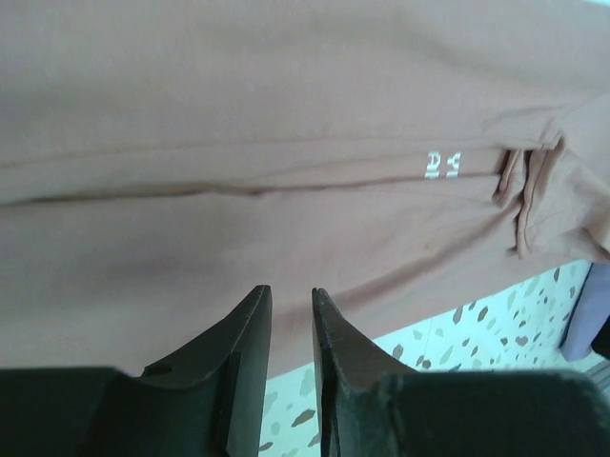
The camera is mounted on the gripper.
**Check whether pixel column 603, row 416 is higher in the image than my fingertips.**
no

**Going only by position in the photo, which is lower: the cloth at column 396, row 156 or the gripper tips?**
the gripper tips

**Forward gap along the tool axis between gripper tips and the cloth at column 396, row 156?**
10.7 centimeters

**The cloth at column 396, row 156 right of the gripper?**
yes

